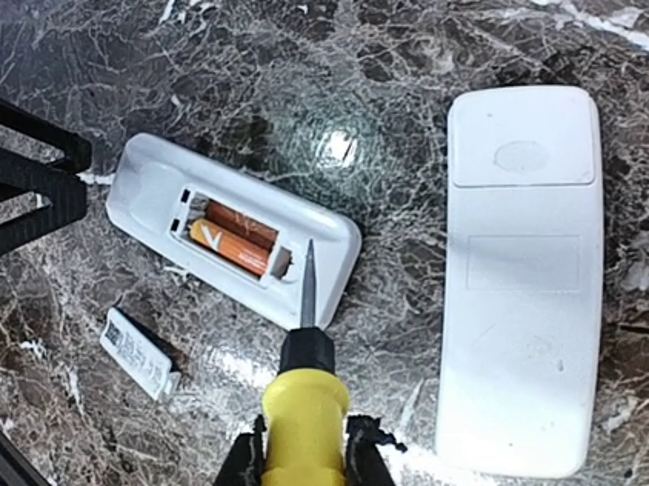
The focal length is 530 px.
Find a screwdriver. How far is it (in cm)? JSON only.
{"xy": [305, 403], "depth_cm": 9.8}
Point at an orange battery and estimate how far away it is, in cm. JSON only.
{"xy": [226, 242], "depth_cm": 21.3}
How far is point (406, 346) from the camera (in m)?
0.192
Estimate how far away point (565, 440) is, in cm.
14.3
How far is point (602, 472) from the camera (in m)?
0.149
